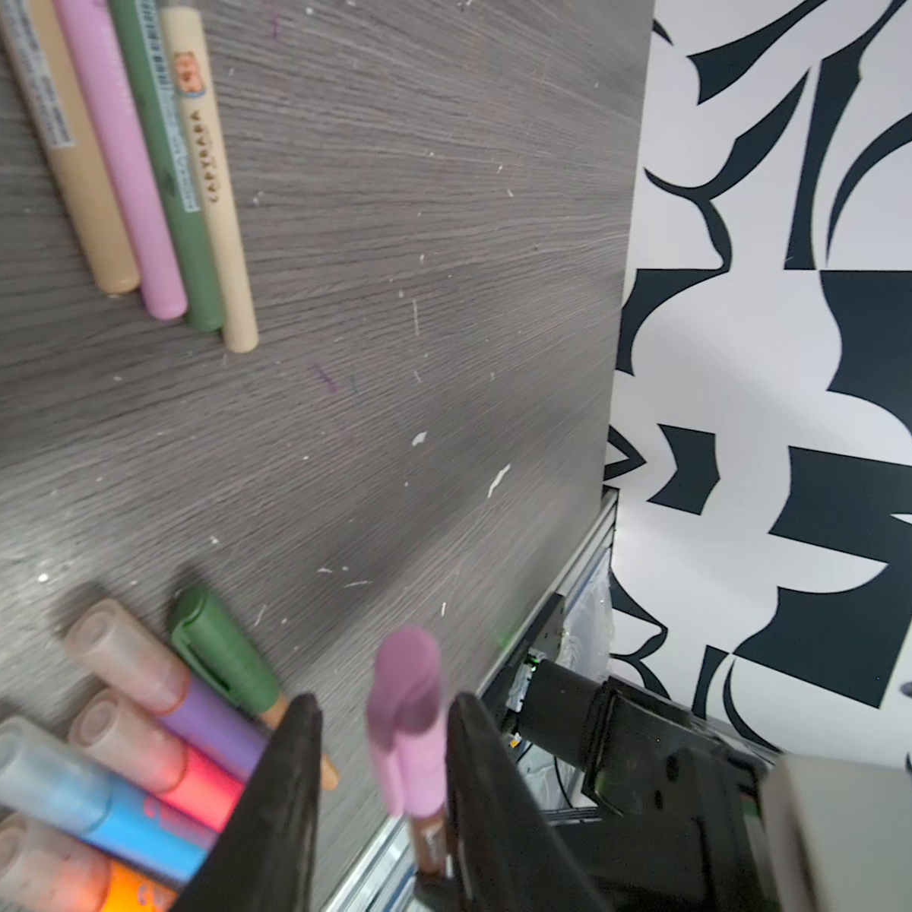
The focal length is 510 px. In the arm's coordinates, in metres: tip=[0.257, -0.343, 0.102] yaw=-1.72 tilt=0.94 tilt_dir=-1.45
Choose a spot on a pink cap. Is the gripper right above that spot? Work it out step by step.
Pink cap: pixel (405, 701)
Spot straight below the gripper: (377, 730)
Gap right in the image ≈ 0.004 m
Gap up in the image ≈ 0.005 m
Image right, in the arm's axes = (cos(yaw), sin(yaw)) = (cos(-1.72), sin(-1.72)) = (-0.149, -0.989)
Image up, in the arm's axes = (-sin(yaw), cos(yaw)) = (0.989, -0.149)
Move = gap right × image right + gap up × image up = 0.004 × (-0.149, -0.989) + 0.005 × (0.989, -0.149) = (0.004, -0.005) m
Goal = tip + move = (0.257, -0.343) + (0.004, -0.005) = (0.261, -0.348) m
Length of the move = √(0.004² + (-0.005)²) = 0.006 m
Lined up (within 0.02 m)? 0.006 < 0.02, so yes
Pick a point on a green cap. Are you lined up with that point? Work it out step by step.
Green cap: pixel (207, 638)
Spot straight below the gripper: (377, 730)
Gap right in the image ≈ 0.017 m, after correcting for the viewing angle (in raw pixels, the point is left of the landing spot)
Gap up in the image ≈ -0.024 m, after correcting for the viewing angle (in raw pixels, the point is above the landing spot)
Image right, in the arm's axes = (cos(yaw), sin(yaw)) = (cos(-1.72), sin(-1.72)) = (-0.149, -0.989)
Image up, in the arm's axes = (-sin(yaw), cos(yaw)) = (0.989, -0.149)
Move = gap right × image right + gap up × image up = 0.017 × (-0.149, -0.989) + (-0.024) × (0.989, -0.149) = (-0.026, -0.013) m
Goal = tip + move = (0.257, -0.343) + (-0.026, -0.013) = (0.231, -0.356) m
Length of the move = √((-0.026)² + (-0.013)²) = 0.029 m
Lined up (within 0.02 m)? 0.029 ≥ 0.02, so no
